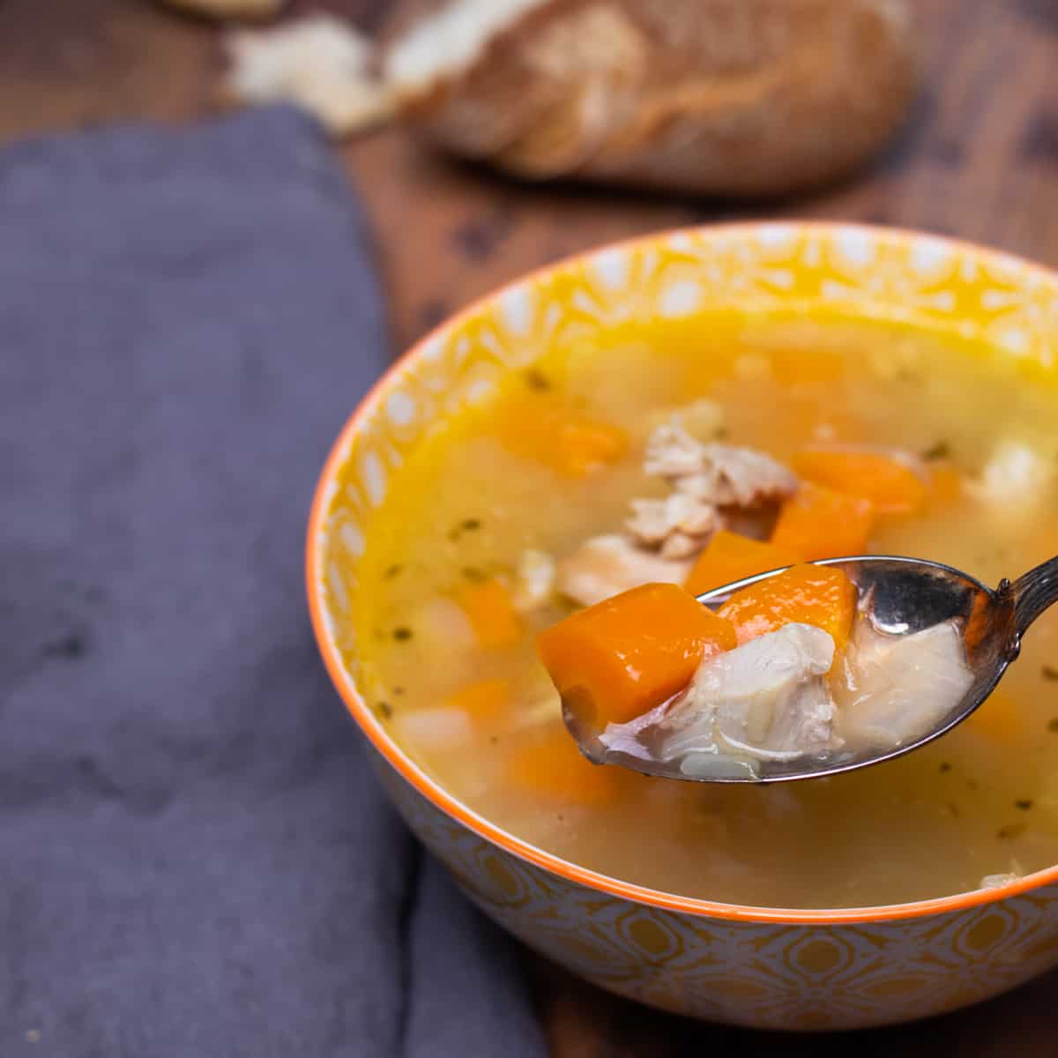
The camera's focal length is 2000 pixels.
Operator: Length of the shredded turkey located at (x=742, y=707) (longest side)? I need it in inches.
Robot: 1.3 inches.
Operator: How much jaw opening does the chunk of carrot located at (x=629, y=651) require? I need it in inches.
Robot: 0.6 inches.
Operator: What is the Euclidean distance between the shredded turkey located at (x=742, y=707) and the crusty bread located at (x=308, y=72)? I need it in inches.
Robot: 11.5 inches.
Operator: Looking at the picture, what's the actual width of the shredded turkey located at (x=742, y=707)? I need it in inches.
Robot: 0.6 inches.
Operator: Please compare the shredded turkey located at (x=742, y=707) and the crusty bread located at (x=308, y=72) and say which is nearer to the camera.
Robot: The shredded turkey.
